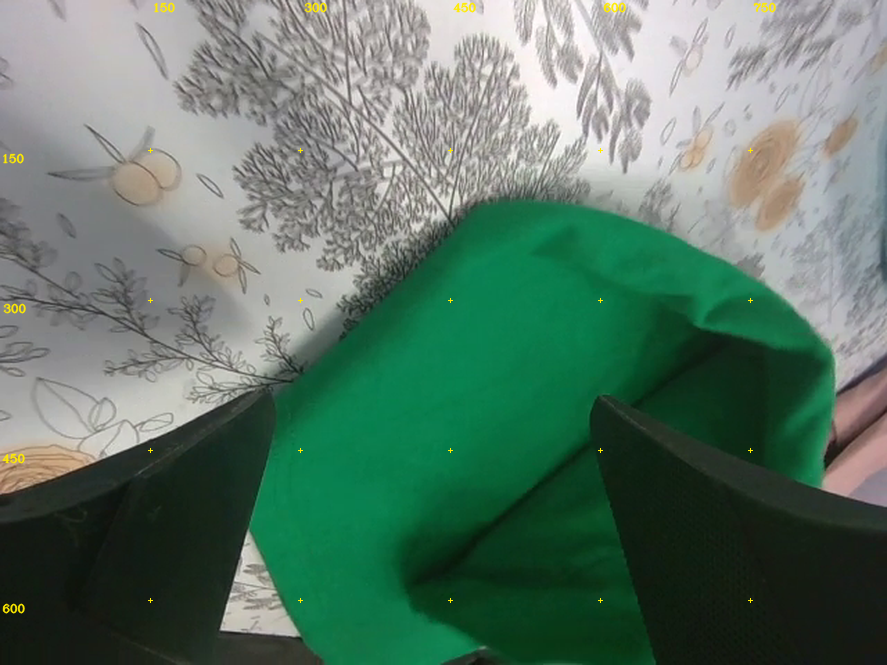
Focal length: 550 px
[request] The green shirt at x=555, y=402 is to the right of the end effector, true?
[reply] yes
